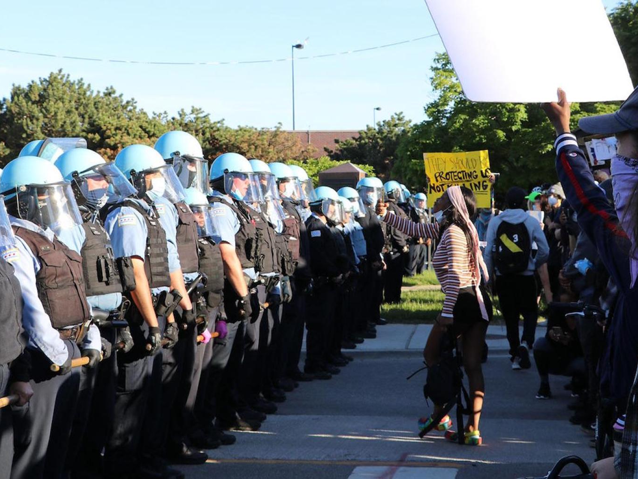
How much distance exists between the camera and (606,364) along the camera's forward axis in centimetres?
369

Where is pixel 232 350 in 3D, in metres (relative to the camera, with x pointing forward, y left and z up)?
(8.16, 0.77, -0.99)

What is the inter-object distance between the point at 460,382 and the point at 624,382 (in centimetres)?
386

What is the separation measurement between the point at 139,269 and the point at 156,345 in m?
0.50

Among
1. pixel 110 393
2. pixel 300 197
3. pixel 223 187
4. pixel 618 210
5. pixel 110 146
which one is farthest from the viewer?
pixel 110 146

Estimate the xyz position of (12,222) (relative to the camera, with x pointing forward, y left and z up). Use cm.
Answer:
(499, 166, 9)

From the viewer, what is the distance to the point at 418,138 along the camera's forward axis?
41.4 m

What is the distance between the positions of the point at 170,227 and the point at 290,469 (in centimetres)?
192

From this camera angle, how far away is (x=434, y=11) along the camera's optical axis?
2.34 metres

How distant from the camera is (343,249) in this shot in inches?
455

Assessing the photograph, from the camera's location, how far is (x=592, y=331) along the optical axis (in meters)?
6.09

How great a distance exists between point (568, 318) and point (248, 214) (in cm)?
301

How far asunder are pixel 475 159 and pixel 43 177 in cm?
1114

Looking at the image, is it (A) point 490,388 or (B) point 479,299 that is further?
(A) point 490,388

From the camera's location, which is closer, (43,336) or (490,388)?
(43,336)

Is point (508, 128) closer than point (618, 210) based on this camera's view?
No

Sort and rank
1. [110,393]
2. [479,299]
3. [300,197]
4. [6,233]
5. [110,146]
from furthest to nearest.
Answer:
[110,146], [300,197], [479,299], [110,393], [6,233]

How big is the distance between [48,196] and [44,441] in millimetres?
1390

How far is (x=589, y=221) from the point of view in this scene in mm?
3259

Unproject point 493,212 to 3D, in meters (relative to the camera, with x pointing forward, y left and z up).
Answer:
(15.95, -3.04, 0.46)

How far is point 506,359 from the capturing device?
11753mm

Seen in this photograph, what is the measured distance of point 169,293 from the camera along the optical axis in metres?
6.20

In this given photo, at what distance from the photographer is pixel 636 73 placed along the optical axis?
43.3 metres
